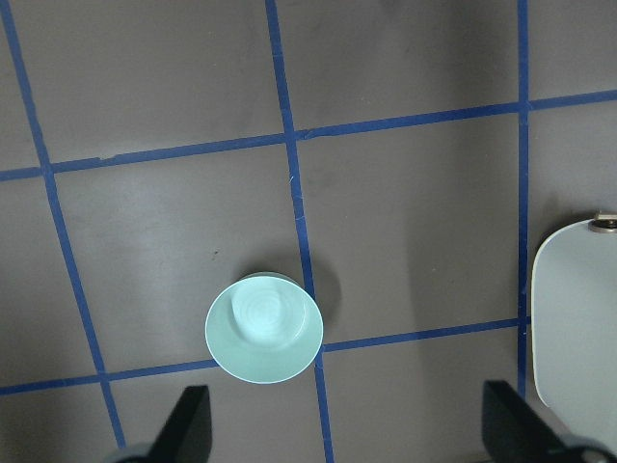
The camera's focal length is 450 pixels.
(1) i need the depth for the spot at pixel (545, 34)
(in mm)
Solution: 431
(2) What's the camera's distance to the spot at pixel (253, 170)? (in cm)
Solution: 45.3
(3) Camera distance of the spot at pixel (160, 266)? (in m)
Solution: 0.475
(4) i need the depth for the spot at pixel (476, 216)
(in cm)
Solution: 47.7
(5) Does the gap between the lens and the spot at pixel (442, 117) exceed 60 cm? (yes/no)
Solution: no
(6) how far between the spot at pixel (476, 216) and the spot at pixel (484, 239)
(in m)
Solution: 0.028
